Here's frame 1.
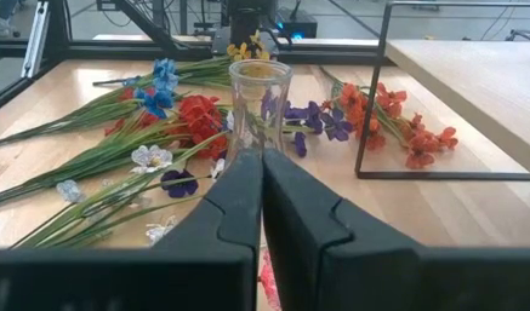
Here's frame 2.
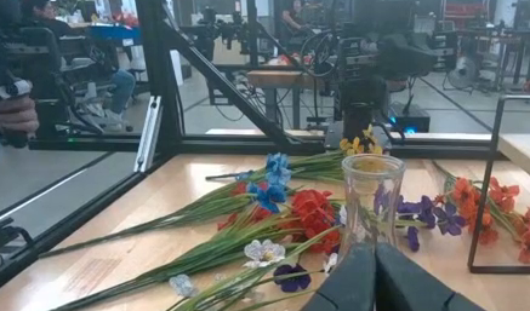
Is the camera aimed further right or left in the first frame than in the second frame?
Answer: Right.
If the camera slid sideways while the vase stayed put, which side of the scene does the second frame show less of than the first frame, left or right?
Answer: Right.
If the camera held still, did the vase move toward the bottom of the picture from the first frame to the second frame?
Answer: Yes.
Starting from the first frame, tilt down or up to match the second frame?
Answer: Up.
